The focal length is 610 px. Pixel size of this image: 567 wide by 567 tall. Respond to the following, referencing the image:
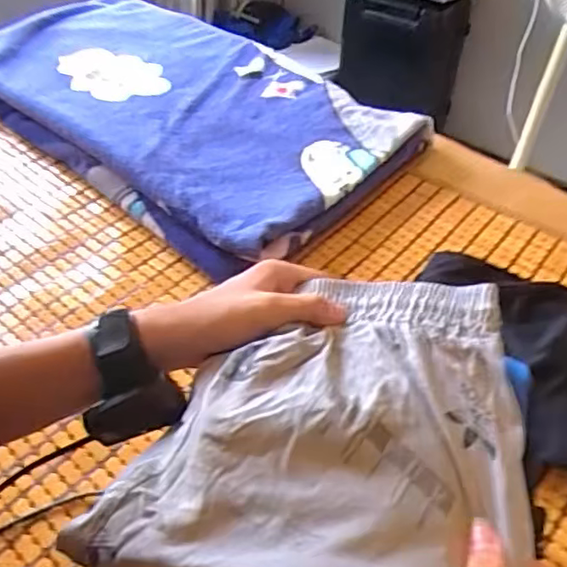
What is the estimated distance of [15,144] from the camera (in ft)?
3.52

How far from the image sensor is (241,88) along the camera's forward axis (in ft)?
3.73

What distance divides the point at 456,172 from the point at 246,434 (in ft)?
2.59

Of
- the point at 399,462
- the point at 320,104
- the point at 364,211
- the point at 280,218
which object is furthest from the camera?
the point at 320,104

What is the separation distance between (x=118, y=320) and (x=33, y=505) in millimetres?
294

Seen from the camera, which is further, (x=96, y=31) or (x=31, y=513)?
(x=96, y=31)

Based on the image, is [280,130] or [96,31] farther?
[96,31]

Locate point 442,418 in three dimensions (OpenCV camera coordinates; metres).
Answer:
(0.100, 0.085, 0.391)

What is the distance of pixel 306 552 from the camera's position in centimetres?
32.9

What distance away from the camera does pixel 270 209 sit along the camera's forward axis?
87.8cm

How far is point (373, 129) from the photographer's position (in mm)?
1028

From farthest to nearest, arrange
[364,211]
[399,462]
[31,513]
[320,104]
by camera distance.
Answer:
[320,104]
[364,211]
[31,513]
[399,462]

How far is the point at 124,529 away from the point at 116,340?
137mm

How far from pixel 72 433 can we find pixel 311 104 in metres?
0.69

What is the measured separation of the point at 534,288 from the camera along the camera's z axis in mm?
815

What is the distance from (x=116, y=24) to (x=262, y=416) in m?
1.20

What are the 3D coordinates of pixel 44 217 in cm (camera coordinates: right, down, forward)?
(-37.8, -10.5, 95.3)

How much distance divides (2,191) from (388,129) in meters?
0.65

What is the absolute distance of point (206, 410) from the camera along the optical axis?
1.282ft

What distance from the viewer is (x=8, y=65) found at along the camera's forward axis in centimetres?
113.1

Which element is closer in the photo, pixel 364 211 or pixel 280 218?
pixel 280 218

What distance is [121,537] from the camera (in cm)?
33.2

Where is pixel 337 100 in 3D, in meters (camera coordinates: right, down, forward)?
(0.097, -0.329, 1.084)
